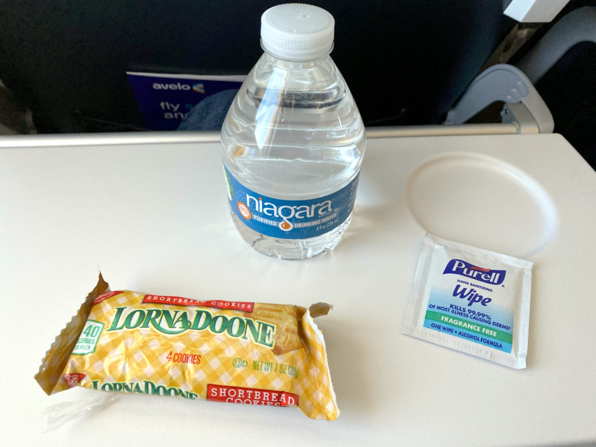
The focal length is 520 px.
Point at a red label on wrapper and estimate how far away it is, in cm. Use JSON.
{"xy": [199, 303], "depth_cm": 22.6}
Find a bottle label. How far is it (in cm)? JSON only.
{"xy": [290, 210], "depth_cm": 22.1}
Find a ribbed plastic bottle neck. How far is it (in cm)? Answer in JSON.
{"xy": [297, 63], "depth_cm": 23.3}
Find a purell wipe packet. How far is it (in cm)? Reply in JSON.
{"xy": [471, 301], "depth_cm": 24.1}
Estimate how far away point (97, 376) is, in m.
0.208
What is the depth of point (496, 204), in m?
0.281
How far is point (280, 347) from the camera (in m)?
0.212
